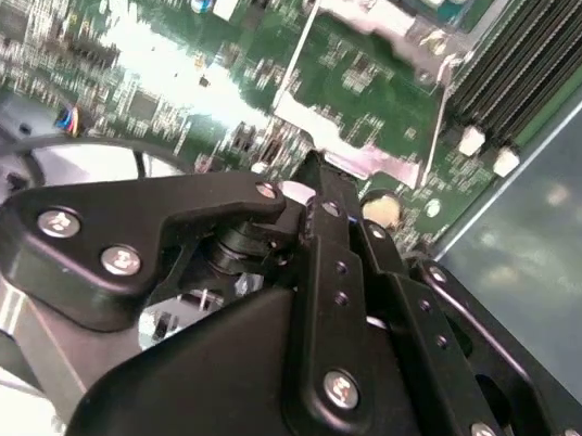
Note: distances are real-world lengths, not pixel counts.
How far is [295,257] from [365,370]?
36 millimetres

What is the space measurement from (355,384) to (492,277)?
0.158m

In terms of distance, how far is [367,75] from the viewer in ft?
0.603

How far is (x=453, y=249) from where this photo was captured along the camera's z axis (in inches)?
8.74

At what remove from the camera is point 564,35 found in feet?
0.563

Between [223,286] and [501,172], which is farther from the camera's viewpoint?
[501,172]

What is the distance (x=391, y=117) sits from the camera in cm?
19.5

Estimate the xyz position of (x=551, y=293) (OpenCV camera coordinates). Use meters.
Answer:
(0.121, 0.035, 0.199)

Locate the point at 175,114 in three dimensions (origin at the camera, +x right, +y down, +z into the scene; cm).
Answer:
(-5.2, -4.7, 19.4)

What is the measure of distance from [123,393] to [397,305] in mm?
58

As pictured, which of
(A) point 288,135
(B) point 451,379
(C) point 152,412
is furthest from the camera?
(A) point 288,135

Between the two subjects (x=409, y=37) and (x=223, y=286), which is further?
(x=409, y=37)

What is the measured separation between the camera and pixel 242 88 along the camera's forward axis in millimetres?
187

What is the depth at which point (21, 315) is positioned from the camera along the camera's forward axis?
0.223 feet

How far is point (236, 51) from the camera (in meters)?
0.178

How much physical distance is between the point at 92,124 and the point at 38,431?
13.5 cm

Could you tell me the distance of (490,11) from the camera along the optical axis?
167 mm

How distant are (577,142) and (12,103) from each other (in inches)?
10.05

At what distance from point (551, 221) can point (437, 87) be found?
7.4 centimetres

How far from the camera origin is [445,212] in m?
0.223

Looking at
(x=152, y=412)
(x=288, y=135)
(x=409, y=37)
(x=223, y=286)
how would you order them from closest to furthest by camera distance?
(x=152, y=412)
(x=223, y=286)
(x=409, y=37)
(x=288, y=135)

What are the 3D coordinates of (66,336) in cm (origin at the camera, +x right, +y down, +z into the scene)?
(-3.4, 1.8, 6.5)
